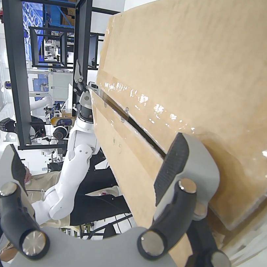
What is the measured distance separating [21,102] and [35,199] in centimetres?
58.0

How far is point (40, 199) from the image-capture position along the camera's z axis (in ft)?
2.88

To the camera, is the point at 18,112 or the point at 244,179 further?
the point at 18,112

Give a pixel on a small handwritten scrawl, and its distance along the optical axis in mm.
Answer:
[115,143], 223 mm

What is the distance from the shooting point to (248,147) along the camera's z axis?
0.281ft

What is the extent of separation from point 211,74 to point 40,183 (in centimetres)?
106.5

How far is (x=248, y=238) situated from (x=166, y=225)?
0.06 m

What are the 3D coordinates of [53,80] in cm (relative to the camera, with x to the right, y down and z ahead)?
(-177.2, -115.5, 320.9)

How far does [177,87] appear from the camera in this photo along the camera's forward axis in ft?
0.41

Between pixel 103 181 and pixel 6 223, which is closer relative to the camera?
pixel 6 223

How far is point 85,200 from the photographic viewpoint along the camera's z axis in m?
0.95

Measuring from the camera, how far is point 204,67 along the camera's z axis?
4.17 inches

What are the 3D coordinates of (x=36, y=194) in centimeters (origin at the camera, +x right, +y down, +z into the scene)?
(-58.2, 38.0, 87.5)

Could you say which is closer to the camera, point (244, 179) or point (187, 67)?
point (244, 179)

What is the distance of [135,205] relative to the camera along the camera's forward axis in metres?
0.19

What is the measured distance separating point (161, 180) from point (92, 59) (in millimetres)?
1968

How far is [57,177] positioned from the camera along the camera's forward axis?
92.9 cm

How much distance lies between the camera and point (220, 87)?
97mm
